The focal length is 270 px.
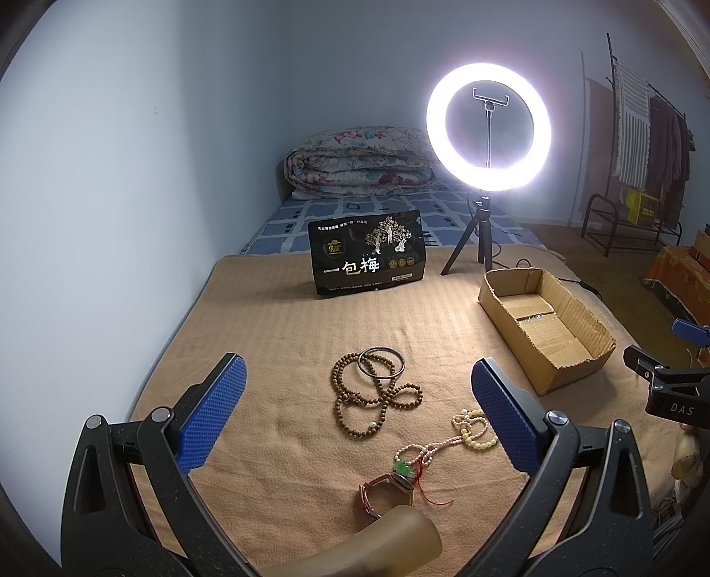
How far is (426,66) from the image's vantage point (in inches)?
48.35

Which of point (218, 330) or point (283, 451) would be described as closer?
point (283, 451)

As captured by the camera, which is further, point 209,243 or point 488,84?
point 209,243

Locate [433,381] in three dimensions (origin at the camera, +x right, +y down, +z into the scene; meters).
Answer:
(0.113, 0.147, 0.367)

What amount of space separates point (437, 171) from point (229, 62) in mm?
1024

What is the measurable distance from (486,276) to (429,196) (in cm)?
84.9

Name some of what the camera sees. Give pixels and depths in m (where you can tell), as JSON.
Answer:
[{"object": "tan blanket", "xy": [275, 346], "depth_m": 0.442}, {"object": "black snack bag", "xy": [368, 258], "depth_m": 0.550}, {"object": "dark metal bangle", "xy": [382, 362]}, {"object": "box", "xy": [546, 320], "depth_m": 0.443}, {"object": "brown hexagonal bracelet", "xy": [386, 493]}, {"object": "folded quilt", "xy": [360, 162], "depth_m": 1.179}]

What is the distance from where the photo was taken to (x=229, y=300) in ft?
1.830

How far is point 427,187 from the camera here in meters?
1.262

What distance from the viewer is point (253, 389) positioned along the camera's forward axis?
366 mm

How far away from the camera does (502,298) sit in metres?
0.514

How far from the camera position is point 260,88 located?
86.7 centimetres

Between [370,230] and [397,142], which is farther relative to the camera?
[397,142]

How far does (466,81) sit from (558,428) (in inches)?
20.91

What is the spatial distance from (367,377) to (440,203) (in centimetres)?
96.4

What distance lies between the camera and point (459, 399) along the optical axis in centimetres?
33.6

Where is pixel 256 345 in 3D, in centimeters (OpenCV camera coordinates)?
(-17.1, 11.4, 44.3)

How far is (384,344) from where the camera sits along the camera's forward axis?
1.447 feet
